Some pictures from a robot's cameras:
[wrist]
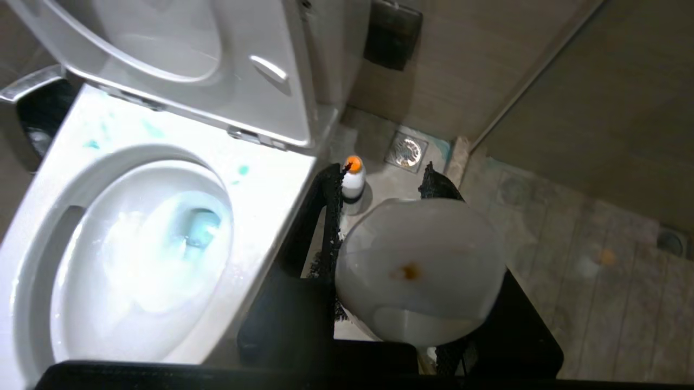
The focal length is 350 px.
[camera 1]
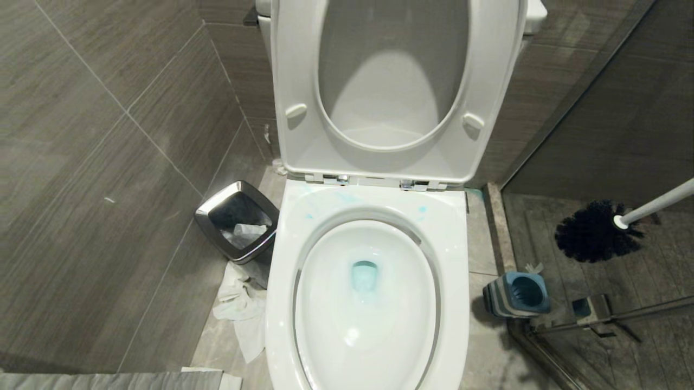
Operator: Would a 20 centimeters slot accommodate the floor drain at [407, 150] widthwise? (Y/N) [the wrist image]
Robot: Y.
